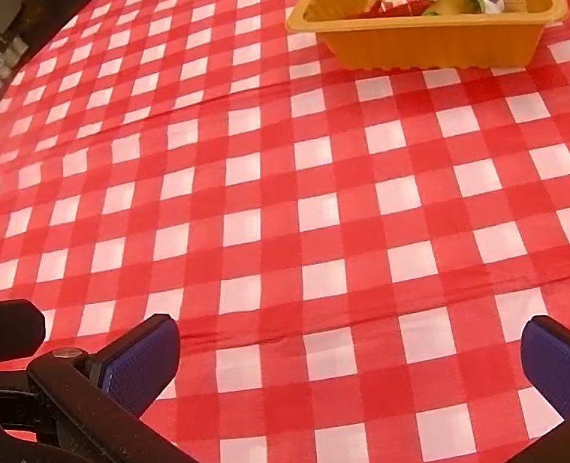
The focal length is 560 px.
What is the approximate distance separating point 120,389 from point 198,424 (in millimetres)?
230

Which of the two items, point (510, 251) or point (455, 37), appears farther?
point (455, 37)

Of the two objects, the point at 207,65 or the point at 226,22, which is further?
the point at 226,22

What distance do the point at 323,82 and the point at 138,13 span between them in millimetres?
334

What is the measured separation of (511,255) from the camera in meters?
0.32

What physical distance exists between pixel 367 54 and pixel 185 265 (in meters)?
0.22

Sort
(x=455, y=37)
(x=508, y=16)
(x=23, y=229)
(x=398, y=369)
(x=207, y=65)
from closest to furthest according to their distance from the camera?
(x=398, y=369) < (x=508, y=16) < (x=455, y=37) < (x=23, y=229) < (x=207, y=65)

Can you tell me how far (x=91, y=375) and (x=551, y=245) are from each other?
0.960 feet

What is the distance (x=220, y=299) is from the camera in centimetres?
36.4

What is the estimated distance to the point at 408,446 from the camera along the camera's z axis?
27.4cm

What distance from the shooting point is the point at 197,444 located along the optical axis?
30.9 cm

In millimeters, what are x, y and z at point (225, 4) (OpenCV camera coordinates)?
(-73, -260, 607)

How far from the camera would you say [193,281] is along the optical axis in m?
0.38

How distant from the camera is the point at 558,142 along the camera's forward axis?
0.36m

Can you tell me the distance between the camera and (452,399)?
0.28m

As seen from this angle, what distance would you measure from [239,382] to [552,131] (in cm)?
27.4

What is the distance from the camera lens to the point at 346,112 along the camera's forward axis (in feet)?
1.42

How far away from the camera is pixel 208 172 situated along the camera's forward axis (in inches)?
17.32

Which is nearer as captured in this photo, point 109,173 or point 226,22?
point 109,173

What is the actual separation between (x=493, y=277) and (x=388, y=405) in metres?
0.10

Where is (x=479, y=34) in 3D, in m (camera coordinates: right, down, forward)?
(0.144, -0.148, 0.383)

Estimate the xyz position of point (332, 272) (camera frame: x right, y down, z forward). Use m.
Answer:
(0.030, 0.026, 0.353)

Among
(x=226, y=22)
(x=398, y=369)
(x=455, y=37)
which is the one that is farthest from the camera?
(x=226, y=22)
